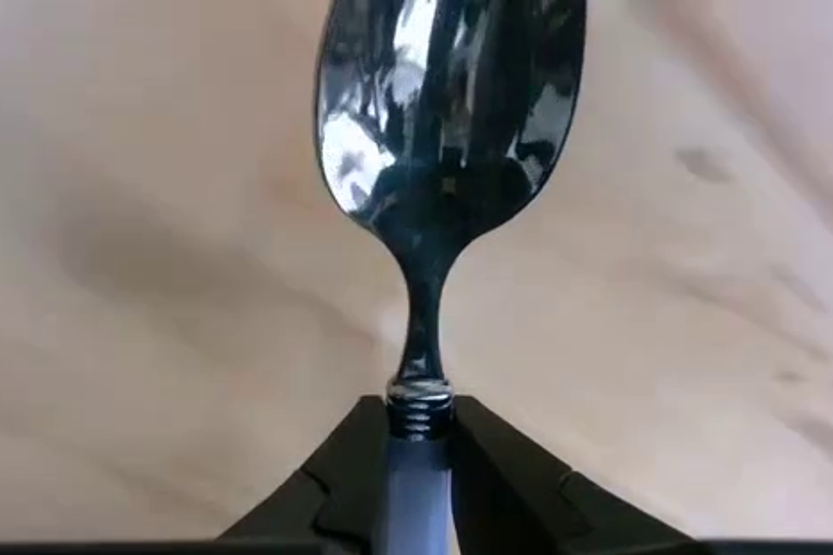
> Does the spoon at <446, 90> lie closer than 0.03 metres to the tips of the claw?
No.
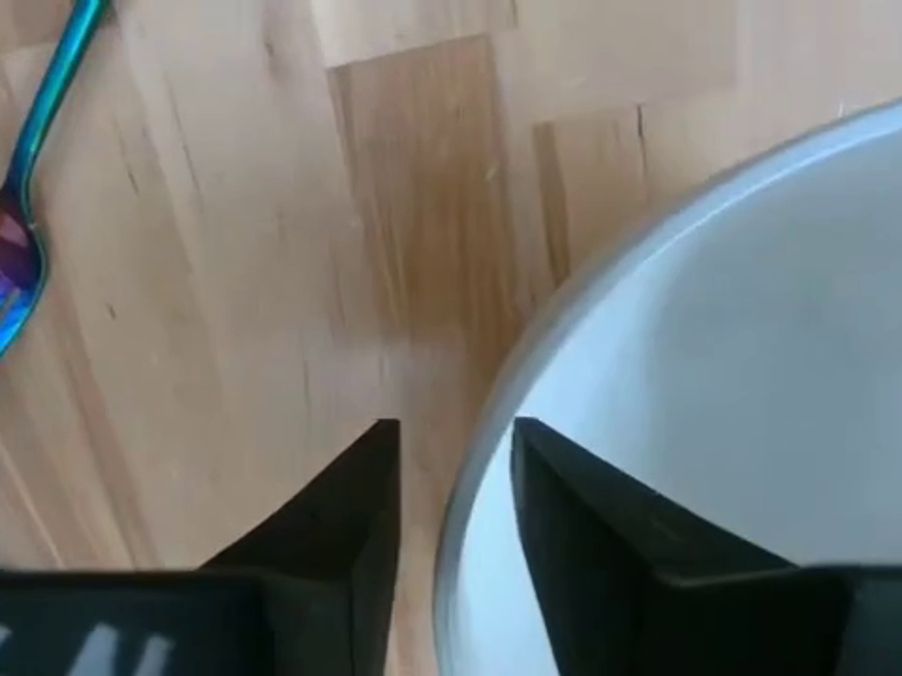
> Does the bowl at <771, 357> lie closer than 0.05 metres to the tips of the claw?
No.
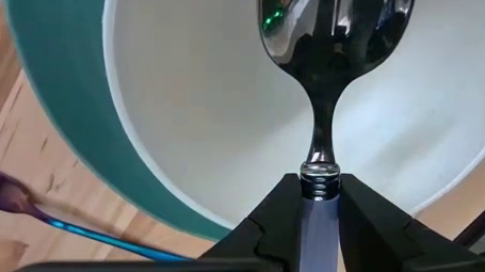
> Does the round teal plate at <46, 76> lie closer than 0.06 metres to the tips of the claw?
No.
